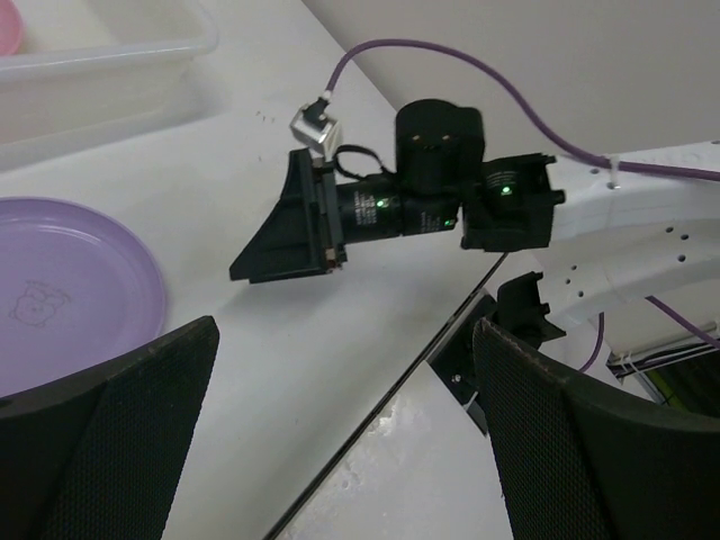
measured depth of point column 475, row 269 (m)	0.735
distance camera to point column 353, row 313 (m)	0.561
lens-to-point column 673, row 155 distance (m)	0.355
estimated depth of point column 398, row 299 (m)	0.612
